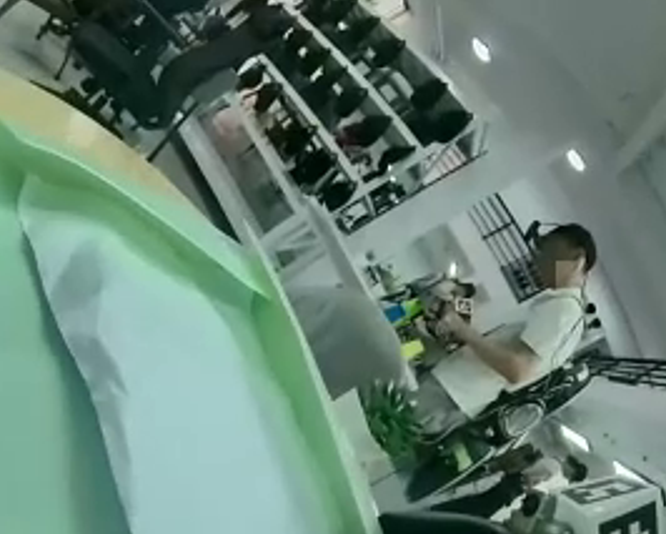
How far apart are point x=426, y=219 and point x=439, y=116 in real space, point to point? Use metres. 0.73 meters
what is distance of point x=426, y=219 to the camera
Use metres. 2.98 meters
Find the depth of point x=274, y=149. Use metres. 2.90 meters
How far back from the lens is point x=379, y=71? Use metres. 2.84 meters
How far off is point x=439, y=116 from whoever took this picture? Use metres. 2.57 meters
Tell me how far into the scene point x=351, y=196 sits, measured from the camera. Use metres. 2.58 meters
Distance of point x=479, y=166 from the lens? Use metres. 2.96 meters
